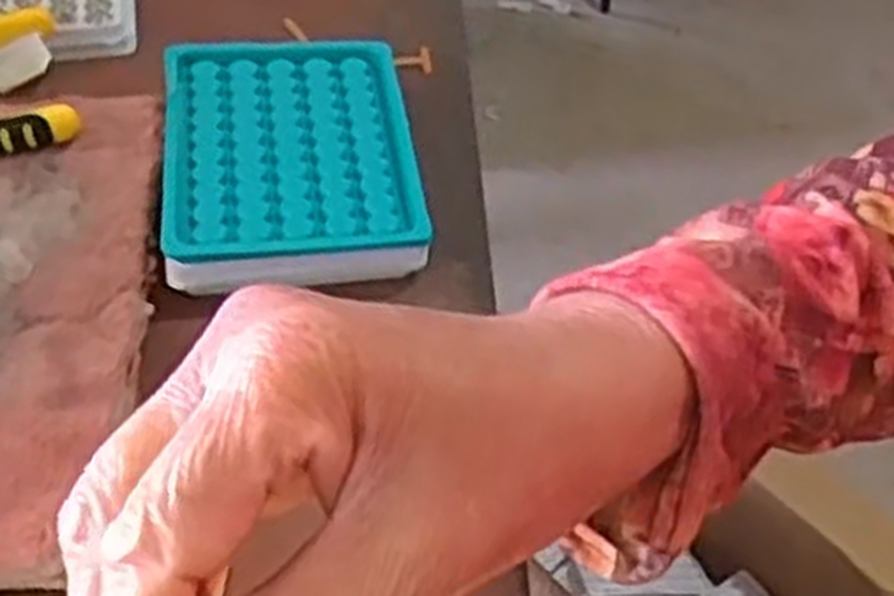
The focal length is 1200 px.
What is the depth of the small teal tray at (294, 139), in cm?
47.6
